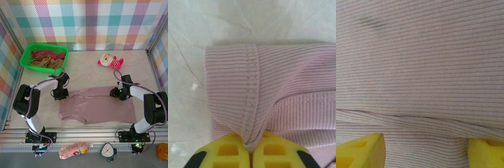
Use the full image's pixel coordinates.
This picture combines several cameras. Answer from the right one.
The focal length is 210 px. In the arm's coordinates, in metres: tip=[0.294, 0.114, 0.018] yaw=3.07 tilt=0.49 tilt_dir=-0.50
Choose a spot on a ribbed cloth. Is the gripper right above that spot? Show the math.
Ribbed cloth: pixel (441, 34)
Going straight down, the gripper lands at: (433, 135)
Gap right in the picture ≈ 0.005 m
Gap up in the picture ≈ 0.048 m
Picture right, in the arm's axes = (cos(yaw), sin(yaw)) = (cos(3.07), sin(3.07)) = (-0.997, 0.072)
Picture up, in the arm's axes = (-sin(yaw), cos(yaw)) = (-0.072, -0.997)
Move = gap right · picture right + gap up · picture up = 0.005 · (-0.997, 0.072) + 0.048 · (-0.072, -0.997) = (-0.008, -0.047) m
New position = tip + move = (0.294, 0.114) + (-0.008, -0.047) = (0.286, 0.067) m
Distance to move = √((-0.008)² + (-0.047)²) = 0.048 m
Lined up (within 0.02 m)? 0.048 ≥ 0.02, so no
